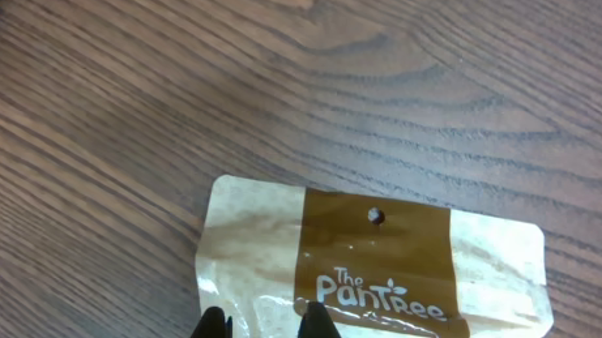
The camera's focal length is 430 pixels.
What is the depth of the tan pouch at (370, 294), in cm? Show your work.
Actual size ≈ 15.4 cm
Opposite edges: (200, 294), (546, 294)
Size in the image = 546 - 200 = 346 px
Depth = focal length · actual size / size in the image = 430 · 15.4 / 346 = 19.1 cm
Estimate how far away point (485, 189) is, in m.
0.201
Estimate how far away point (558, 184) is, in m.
0.199
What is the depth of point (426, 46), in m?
0.204
